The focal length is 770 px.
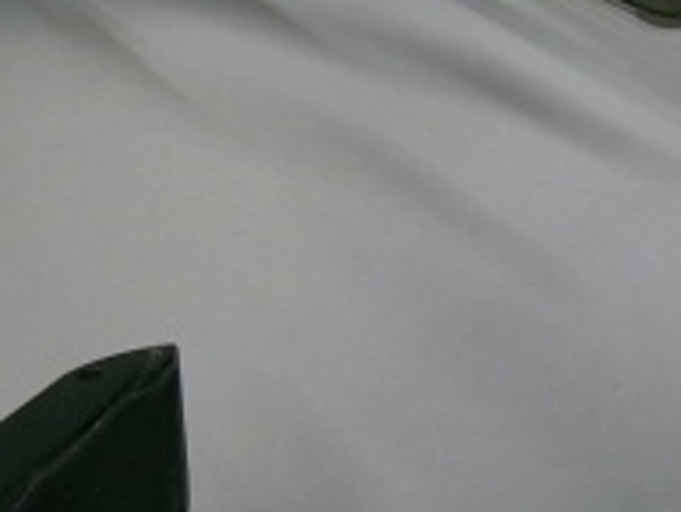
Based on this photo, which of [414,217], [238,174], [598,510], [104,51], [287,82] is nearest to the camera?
[598,510]

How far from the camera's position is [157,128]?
0.691 feet

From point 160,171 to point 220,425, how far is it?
0.256ft

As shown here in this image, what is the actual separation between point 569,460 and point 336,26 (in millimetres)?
152

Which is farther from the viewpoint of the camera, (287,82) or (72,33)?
(72,33)

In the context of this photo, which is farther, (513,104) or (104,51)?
(104,51)

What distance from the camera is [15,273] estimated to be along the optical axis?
182 mm

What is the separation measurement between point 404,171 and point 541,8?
0.253 feet

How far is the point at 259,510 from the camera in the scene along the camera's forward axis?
0.130 meters

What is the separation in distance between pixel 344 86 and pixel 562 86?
5.8cm

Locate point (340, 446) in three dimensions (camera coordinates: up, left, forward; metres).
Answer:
(-0.034, 0.000, 0.136)

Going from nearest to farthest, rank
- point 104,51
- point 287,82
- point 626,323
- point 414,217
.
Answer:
point 626,323 → point 414,217 → point 287,82 → point 104,51

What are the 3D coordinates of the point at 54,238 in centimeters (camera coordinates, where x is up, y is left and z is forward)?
(0.4, 6.4, 18.8)

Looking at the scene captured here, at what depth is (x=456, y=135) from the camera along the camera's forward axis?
189mm

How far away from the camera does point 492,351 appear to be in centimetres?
14.4

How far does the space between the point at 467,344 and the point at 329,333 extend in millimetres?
28

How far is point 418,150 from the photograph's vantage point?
0.188 meters

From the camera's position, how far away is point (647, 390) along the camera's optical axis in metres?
0.132

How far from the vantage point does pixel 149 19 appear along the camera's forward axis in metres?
0.250

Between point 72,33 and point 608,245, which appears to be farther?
point 72,33

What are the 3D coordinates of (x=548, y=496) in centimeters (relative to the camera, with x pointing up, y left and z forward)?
(-4.0, -3.5, 12.2)

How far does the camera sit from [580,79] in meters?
0.196

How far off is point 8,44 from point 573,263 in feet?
0.615
